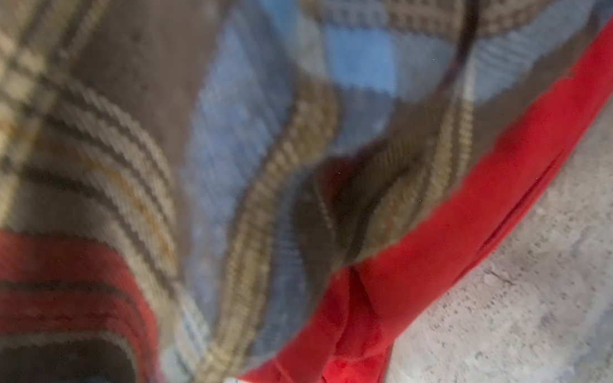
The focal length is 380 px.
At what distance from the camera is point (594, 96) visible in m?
0.081

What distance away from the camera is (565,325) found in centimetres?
9.8

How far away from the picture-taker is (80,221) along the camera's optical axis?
0.071 m

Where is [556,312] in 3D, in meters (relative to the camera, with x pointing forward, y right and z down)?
(0.100, 0.074, 0.034)

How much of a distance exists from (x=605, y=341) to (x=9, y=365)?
0.130m

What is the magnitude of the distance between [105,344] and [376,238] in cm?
6.0

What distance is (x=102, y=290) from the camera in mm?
80

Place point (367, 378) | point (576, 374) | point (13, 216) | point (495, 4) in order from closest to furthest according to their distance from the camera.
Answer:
1. point (495, 4)
2. point (13, 216)
3. point (576, 374)
4. point (367, 378)

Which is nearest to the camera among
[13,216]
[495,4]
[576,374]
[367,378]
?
[495,4]

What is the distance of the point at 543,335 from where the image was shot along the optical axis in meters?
0.103

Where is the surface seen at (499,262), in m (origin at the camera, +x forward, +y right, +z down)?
(0.119, 0.066, 0.023)

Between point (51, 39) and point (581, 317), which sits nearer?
point (51, 39)

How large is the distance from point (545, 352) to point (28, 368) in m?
0.124

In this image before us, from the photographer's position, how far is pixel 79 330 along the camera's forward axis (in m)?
0.081

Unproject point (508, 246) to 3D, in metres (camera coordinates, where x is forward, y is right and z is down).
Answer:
(0.117, 0.068, 0.017)

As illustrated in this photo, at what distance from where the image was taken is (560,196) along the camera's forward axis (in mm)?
103

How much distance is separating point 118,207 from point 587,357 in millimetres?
117

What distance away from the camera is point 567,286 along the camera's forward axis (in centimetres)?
9.8

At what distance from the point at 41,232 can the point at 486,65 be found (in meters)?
0.072

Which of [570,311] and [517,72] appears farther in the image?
[570,311]

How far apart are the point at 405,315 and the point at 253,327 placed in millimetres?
73

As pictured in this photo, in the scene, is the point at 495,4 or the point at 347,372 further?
the point at 347,372

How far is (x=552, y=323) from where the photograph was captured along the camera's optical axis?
0.331 ft
